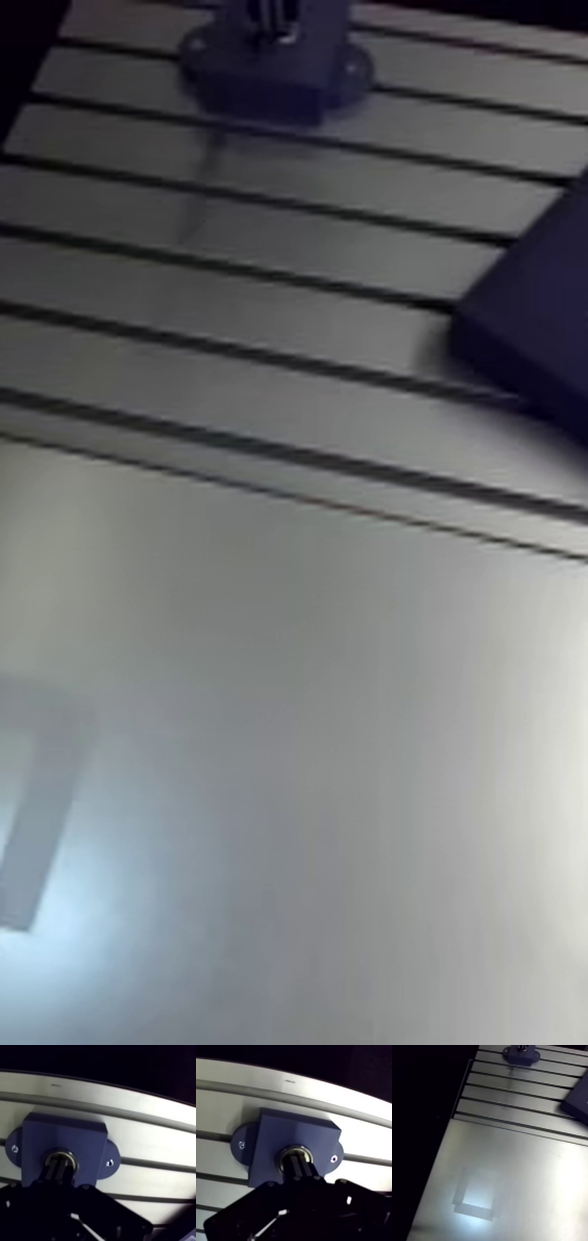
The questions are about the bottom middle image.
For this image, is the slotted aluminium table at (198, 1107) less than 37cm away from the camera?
Yes
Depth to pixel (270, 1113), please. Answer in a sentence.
The range from the camera to pixel (270, 1113) is 17.0cm.
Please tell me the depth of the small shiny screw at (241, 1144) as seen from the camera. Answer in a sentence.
The distance from the camera to the small shiny screw at (241, 1144) is 18.5cm.
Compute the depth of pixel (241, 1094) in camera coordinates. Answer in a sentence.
Looking through the camera, pixel (241, 1094) is about 17.8cm away.
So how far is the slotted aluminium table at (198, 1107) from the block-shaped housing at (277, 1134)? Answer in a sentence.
Measured in 3D, the distance from the slotted aluminium table at (198, 1107) to the block-shaped housing at (277, 1134) is 7.8cm.
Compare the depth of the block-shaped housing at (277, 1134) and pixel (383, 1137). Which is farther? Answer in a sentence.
Between the block-shaped housing at (277, 1134) and pixel (383, 1137), the one lying at greater depth is pixel (383, 1137).
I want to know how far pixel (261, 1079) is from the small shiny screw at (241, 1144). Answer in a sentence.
The vector from pixel (261, 1079) to the small shiny screw at (241, 1144) has a length of 6.4cm.
